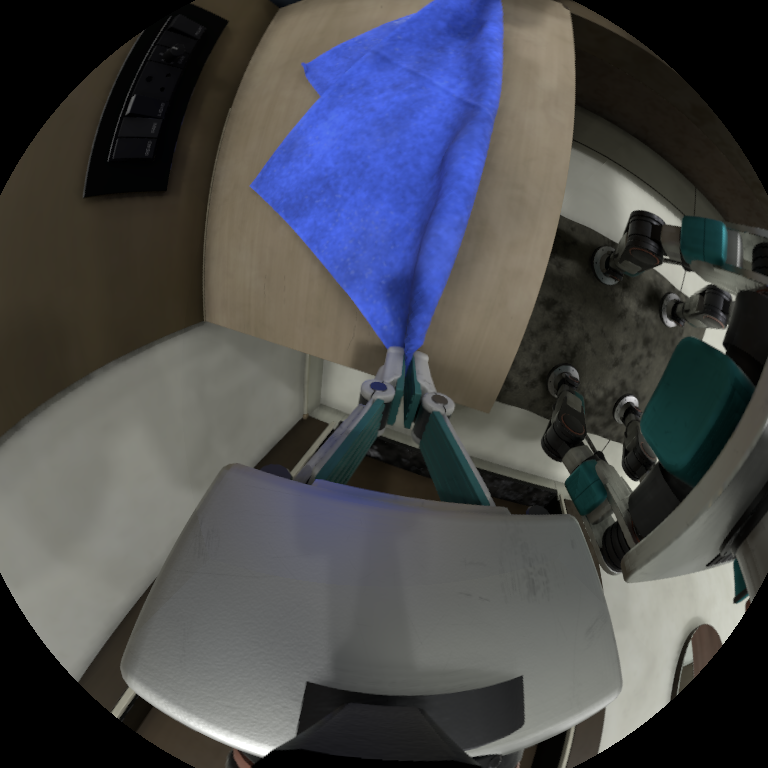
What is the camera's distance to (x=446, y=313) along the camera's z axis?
20.3cm

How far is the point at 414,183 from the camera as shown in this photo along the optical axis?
0.515 ft

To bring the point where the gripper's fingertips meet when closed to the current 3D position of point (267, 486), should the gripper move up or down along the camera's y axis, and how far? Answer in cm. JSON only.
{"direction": "down", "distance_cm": 2.8}

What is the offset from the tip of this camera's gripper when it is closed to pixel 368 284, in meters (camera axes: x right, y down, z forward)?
(-0.026, -0.073, 0.023)

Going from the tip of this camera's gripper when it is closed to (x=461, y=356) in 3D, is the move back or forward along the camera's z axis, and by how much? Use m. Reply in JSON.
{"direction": "forward", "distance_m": 0.043}

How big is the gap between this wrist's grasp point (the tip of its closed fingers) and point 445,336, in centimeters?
6.4

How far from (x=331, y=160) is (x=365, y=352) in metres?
0.186

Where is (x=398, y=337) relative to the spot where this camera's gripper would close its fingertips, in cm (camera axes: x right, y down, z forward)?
(-0.3, -2.8, 1.8)

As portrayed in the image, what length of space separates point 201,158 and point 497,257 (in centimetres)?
34.3

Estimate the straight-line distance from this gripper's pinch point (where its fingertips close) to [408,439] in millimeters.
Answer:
637

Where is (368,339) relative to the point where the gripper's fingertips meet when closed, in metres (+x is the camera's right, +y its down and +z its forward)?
(-0.028, -0.034, 0.062)

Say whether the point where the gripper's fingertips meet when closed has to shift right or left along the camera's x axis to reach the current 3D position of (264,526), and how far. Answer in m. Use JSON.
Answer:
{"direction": "left", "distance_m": 0.036}

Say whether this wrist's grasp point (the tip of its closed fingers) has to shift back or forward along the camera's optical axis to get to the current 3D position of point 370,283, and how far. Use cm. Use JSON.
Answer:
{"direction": "forward", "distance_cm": 2.3}

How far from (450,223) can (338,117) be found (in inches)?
6.23

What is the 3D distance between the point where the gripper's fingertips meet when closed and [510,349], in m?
0.099

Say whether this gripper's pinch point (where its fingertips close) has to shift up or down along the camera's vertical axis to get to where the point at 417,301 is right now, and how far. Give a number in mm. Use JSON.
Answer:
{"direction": "up", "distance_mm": 45}

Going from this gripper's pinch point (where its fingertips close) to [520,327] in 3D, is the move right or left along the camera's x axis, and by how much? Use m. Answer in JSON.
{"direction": "right", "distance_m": 0.098}

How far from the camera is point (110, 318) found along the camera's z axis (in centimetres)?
15.0

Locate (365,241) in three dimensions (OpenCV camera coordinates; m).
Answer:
(-0.015, -0.117, 0.189)

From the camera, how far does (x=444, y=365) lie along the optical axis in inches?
8.78
